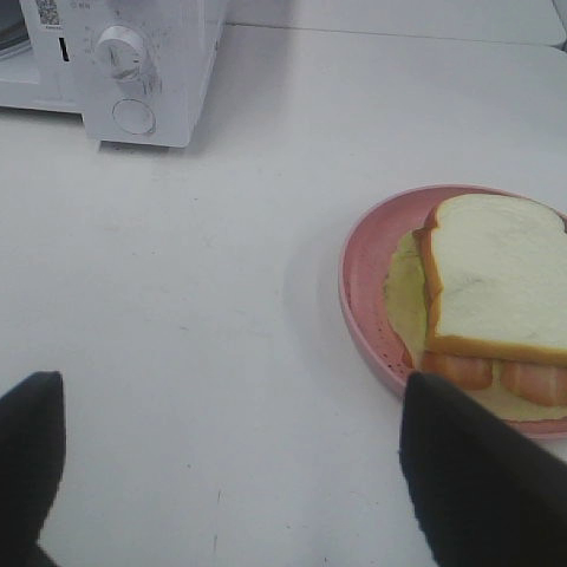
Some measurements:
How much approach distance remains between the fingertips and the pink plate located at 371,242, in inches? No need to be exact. Only counting the approach direction, the pink plate located at 371,242 is forward of the fingertip plane by 13 in.
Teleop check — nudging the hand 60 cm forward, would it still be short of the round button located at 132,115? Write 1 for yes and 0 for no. 0
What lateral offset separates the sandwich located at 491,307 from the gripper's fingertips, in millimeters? I need to move sideways to line up with the sandwich located at 491,307, and the move is 166 mm to the right.
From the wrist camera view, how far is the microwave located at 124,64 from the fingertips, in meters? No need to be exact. From the fingertips, the distance to the microwave located at 124,64 comes to 0.38 m.
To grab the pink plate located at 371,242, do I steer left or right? Aligning the TCP with the pink plate located at 371,242 requires a shift to the right.
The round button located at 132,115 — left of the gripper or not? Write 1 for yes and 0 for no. 1
